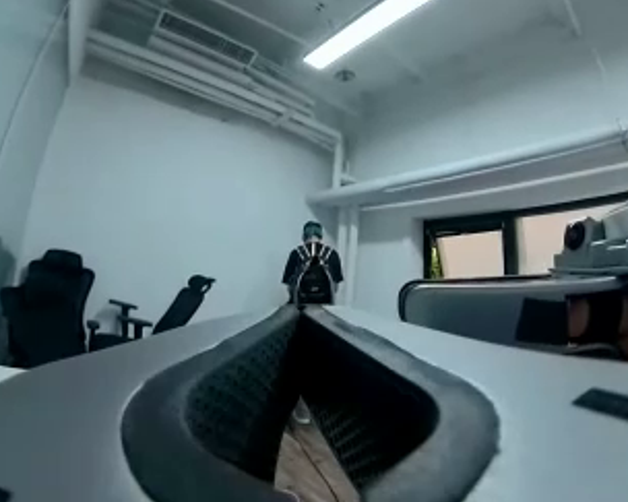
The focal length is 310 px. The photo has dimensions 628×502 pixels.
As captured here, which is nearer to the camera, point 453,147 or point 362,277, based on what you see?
point 453,147

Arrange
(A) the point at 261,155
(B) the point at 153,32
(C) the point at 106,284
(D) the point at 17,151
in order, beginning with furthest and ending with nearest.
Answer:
(A) the point at 261,155, (C) the point at 106,284, (B) the point at 153,32, (D) the point at 17,151

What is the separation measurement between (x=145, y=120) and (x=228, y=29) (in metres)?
1.227

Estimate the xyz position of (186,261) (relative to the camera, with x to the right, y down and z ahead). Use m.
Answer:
(-1.182, 0.134, 2.854)

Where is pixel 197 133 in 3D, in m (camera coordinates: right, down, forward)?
(-1.183, -1.140, 2.825)

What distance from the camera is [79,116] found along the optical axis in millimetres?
2099

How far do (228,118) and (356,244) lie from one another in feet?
6.693

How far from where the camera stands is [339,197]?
333.7 cm

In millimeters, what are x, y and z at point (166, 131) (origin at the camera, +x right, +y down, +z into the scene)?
(-1430, -1090, 2626)

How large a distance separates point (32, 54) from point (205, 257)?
7.446 ft

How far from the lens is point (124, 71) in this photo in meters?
2.300

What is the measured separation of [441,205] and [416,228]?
0.361 meters

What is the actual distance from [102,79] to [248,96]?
56.08 inches

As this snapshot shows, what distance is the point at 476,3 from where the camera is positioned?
1.836m

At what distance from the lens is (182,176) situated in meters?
2.770

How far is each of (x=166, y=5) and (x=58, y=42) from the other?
1.361 m

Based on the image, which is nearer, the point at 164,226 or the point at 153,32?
the point at 153,32

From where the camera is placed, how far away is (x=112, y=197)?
2379mm

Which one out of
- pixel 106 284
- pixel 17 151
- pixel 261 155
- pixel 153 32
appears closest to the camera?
pixel 17 151

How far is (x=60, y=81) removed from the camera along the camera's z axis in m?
1.577

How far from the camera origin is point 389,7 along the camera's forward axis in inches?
58.73

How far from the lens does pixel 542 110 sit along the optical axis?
6.795 ft
